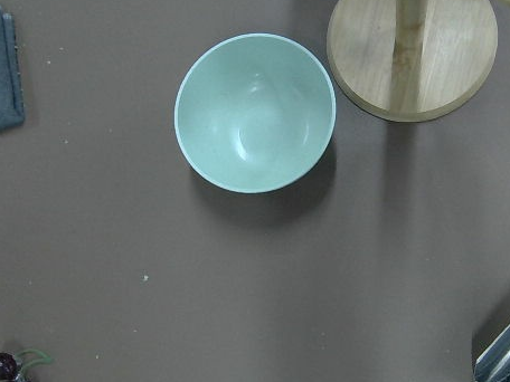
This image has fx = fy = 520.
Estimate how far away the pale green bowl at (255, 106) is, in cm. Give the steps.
Actual span ≈ 13.3 cm
Opposite edges: (175, 113), (334, 113)
Apparent span = 334 − 175 = 159 px
Distance = focal length × actual span / apparent span = 520 × 13.3 / 159 = 43.5 cm
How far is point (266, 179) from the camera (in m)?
0.453
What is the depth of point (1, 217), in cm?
50.1
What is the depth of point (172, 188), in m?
0.482
